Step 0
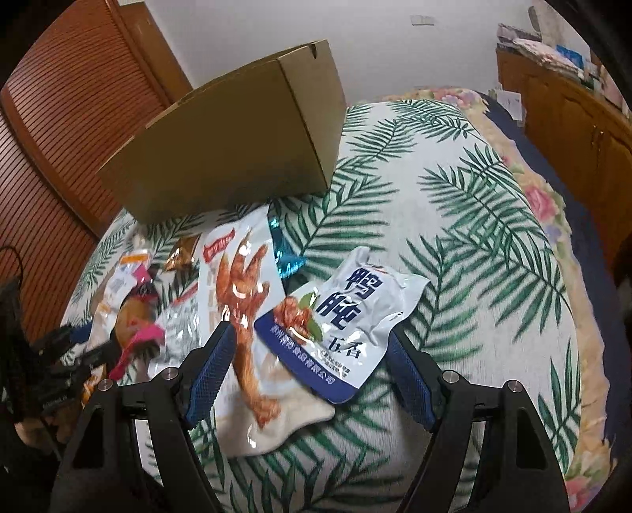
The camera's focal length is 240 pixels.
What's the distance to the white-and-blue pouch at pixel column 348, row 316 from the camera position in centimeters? About 12.6 centimeters
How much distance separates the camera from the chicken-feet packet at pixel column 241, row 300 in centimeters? About 14.6 centimeters
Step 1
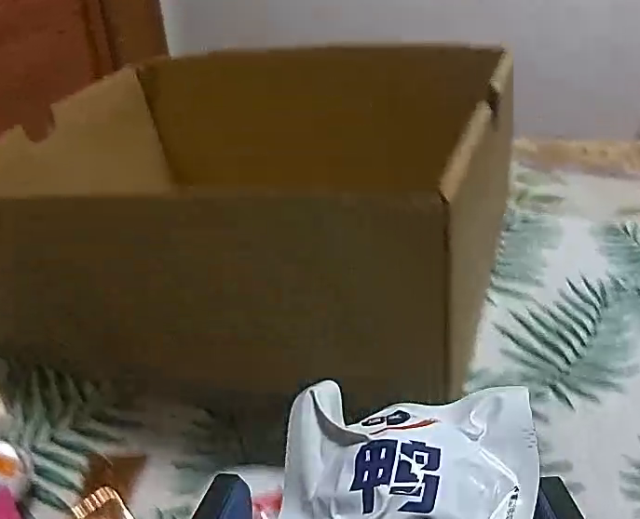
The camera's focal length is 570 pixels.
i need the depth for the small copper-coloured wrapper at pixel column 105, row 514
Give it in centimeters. About 20.8 centimeters
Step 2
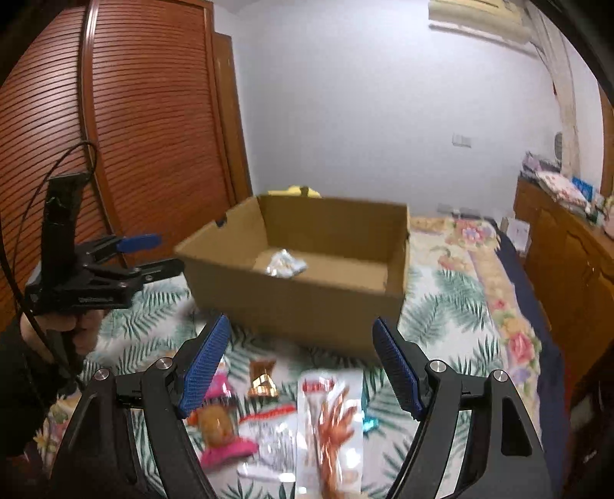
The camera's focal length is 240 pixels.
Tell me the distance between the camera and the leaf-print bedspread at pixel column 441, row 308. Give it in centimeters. About 32.6 centimeters
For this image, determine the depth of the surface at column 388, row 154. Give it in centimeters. About 174.1 centimeters
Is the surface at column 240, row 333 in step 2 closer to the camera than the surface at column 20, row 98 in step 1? Yes
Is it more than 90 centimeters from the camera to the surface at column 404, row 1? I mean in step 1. Yes
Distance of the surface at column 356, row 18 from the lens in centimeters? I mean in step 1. About 196.5 centimeters
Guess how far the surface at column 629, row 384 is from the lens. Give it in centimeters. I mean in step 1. About 25.1 centimeters
